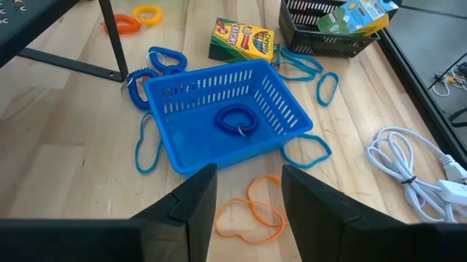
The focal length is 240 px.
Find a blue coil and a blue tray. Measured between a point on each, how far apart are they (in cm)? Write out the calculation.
Blue coil: pixel (244, 129), depth ≈ 29.4 cm
Blue tray: pixel (188, 94), depth ≈ 28.4 cm
Offset across the image ≈ 7.9 cm
Depth offset = 29.4 − 28.4 = 1.0 cm
Total distance = √(offset across the image² + depth offset²) = √(7.9² + 1.0²) = 8.0 cm
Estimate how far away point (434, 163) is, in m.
0.329
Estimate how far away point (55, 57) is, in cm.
31.2
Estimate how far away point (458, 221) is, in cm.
27.5
